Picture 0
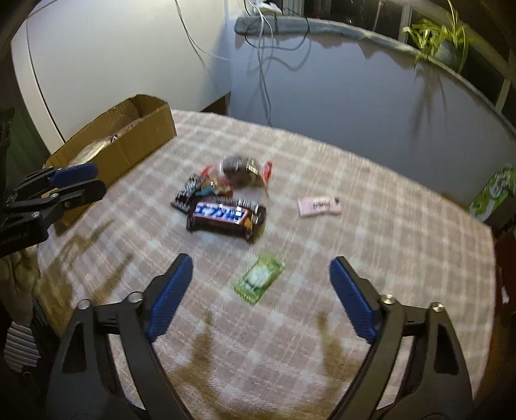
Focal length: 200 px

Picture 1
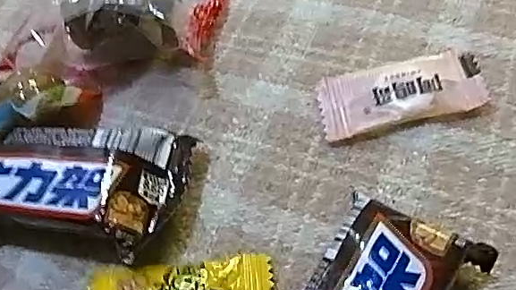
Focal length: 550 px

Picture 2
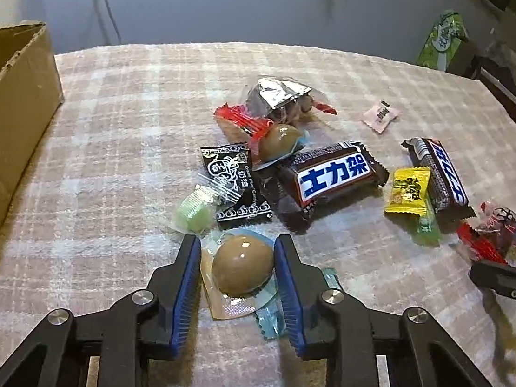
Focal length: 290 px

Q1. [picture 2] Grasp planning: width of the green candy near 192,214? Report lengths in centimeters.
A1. Probably around 2.7 cm.

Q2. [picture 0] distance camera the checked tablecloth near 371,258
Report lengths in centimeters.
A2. The depth is 17.8 cm.

